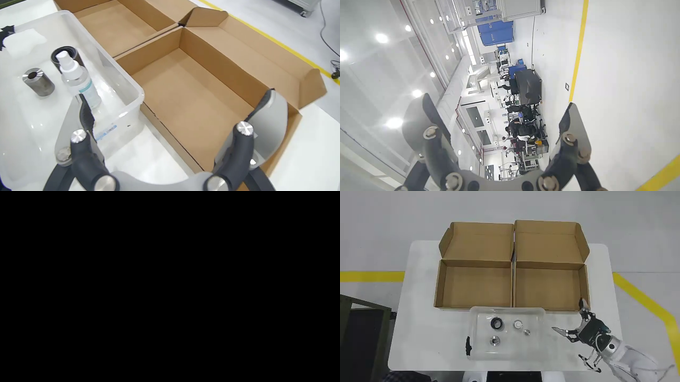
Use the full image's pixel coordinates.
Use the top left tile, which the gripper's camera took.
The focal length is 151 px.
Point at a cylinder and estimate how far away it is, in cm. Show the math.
Pixel: (39, 81)
Opposite edges: (27, 70), (50, 94)
Apparent size = sqrt((50 - 27)^2 + (94 - 70)^2) = 33 px
Real size: about 6.4 cm
Distance from the camera = focal length * real size / apparent size = 151 * 6.4 / 33 = 29.3 cm
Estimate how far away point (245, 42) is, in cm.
49.7
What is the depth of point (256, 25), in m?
1.843
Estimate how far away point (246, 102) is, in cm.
35.7
